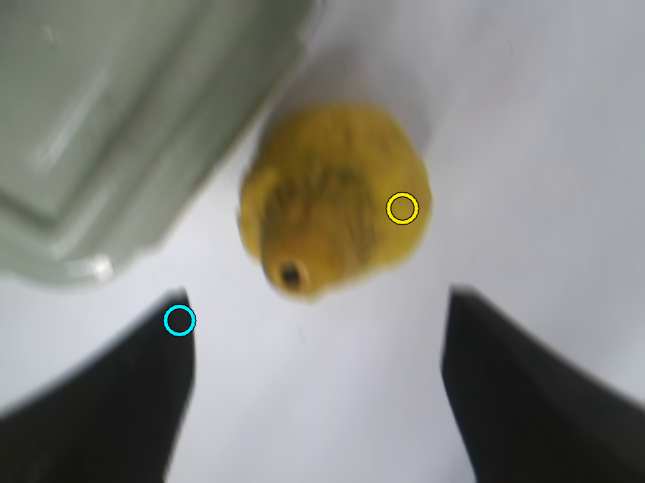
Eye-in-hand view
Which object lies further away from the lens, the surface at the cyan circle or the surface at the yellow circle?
The surface at the yellow circle.
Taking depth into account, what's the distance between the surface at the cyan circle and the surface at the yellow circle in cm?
8.4cm.
